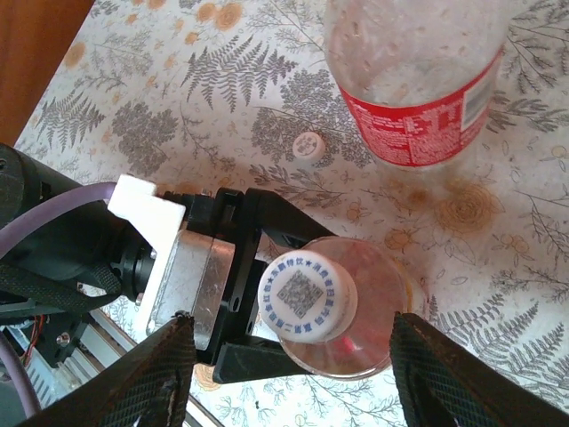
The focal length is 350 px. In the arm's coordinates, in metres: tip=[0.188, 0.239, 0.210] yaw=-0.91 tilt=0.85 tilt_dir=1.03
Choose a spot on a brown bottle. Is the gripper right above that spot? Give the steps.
Brown bottle: at (378, 307)
Going straight down, the gripper lands at: (309, 332)
Error right in the picture ≈ 0.015 m
Error up in the picture ≈ 0.008 m
Picture right, in the arm's axes = (cos(yaw), sin(yaw)) = (cos(-0.91), sin(-0.91)) = (0.614, -0.790)
Picture up, in the arm's axes = (-sin(yaw), cos(yaw)) = (0.790, 0.614)
Move = error right * picture right + error up * picture up = 0.015 * (0.614, -0.790) + 0.008 * (0.790, 0.614) = (0.016, -0.007) m
Target = tip + move = (0.188, 0.239) + (0.016, -0.007) = (0.204, 0.232) m
Length of the move = sqrt(0.016^2 + (-0.007)^2) = 0.017 m
Lined up (within 0.02 m)? 0.017 < 0.02, so yes
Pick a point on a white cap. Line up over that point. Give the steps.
White cap: at (307, 298)
Going straight down, the gripper lands at: (309, 332)
Error right in the picture ≈ -0.001 m
Error up in the picture ≈ 0.011 m
Picture right, in the arm's axes = (cos(yaw), sin(yaw)) = (cos(-0.91), sin(-0.91)) = (0.614, -0.790)
Picture up, in the arm's axes = (-sin(yaw), cos(yaw)) = (0.790, 0.614)
Move = error right * picture right + error up * picture up = -0.001 * (0.614, -0.790) + 0.011 * (0.790, 0.614) = (0.008, 0.008) m
Target = tip + move = (0.188, 0.239) + (0.008, 0.008) = (0.196, 0.247) m
Length of the move = sqrt(0.008^2 + 0.008^2) = 0.011 m
Lined up to begin with (within 0.02 m)? 0.011 < 0.02, so yes
